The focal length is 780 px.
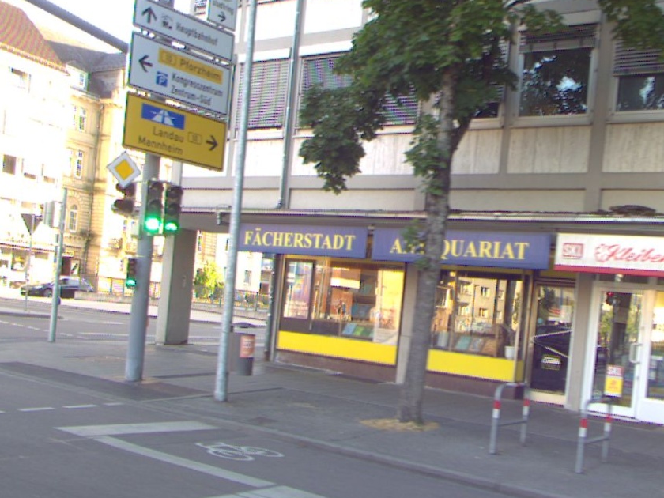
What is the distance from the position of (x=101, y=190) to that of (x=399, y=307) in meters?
56.1

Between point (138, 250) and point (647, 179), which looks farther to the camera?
point (138, 250)

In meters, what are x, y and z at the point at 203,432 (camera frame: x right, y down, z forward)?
(-1.49, 2.08, 9.17)

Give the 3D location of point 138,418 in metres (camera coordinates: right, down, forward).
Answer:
(-2.35, 2.02, 9.75)

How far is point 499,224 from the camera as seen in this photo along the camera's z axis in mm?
12599

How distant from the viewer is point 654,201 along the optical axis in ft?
42.1

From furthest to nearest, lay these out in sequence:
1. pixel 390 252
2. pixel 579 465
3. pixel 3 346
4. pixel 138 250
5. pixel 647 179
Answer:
pixel 138 250, pixel 3 346, pixel 390 252, pixel 647 179, pixel 579 465

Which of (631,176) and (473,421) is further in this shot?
(631,176)

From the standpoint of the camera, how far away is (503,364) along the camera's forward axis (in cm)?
1413

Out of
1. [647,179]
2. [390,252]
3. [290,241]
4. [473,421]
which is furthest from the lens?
[290,241]

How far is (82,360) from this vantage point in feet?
50.2

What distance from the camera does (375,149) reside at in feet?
54.1

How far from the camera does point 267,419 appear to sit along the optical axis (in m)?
10.2

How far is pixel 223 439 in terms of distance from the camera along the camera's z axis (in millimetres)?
8915

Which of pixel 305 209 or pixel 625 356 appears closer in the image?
pixel 625 356

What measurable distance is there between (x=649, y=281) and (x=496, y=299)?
121 inches

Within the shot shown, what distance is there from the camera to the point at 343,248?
14.7m

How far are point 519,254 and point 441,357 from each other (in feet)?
10.7

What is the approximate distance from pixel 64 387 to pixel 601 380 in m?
9.13

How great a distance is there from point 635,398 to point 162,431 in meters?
7.96

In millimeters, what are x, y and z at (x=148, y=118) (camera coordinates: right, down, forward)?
(-2881, -1961, 13044)

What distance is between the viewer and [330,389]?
44.9 feet

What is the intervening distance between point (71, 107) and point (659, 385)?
6124cm
